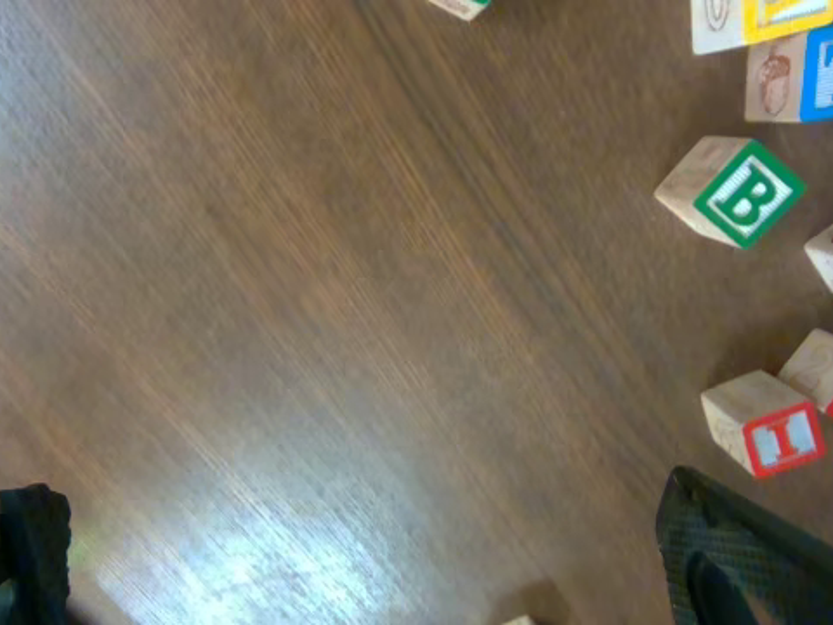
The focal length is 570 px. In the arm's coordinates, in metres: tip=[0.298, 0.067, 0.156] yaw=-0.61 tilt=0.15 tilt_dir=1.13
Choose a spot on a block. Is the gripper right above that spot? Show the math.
Block: pixel (729, 190)
Where the gripper would land: (354, 276)
Offset right in the image ≈ 0.141 m
Offset up in the image ≈ 0.043 m
Image right, in the arm's axes = (cos(yaw), sin(yaw)) = (cos(-0.61), sin(-0.61)) = (0.820, -0.573)
Image up, in the arm's axes = (-sin(yaw), cos(yaw)) = (0.573, 0.820)
Move = offset right * image right + offset up * image up = 0.141 * (0.820, -0.573) + 0.043 * (0.573, 0.820) = (0.140, -0.046) m
Target = tip + move = (0.298, 0.067) + (0.140, -0.046) = (0.438, 0.021) m
Distance to move = sqrt(0.140^2 + (-0.046)^2) = 0.147 m
Lined up (within 0.02 m)? 0.147 >= 0.02, so no
